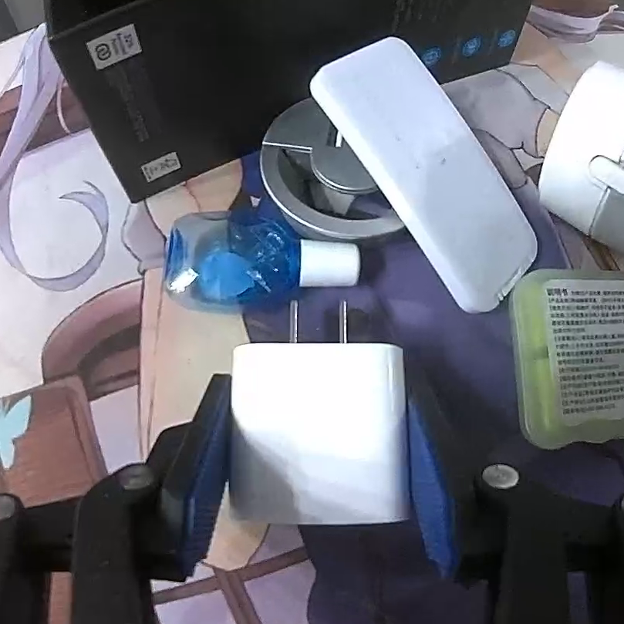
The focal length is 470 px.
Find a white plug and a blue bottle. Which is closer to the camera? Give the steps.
White plug: at (320, 431), depth ≈ 10.0 cm
Blue bottle: at (234, 261), depth ≈ 12.9 cm
Comparison: 10.0 < 12.9
Answer: white plug
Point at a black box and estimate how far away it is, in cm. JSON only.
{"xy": [183, 55], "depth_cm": 11.6}
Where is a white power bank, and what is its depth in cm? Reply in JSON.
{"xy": [380, 97], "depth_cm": 12.5}
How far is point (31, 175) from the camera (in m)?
0.161
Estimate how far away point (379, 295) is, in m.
0.142
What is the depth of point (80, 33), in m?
0.094
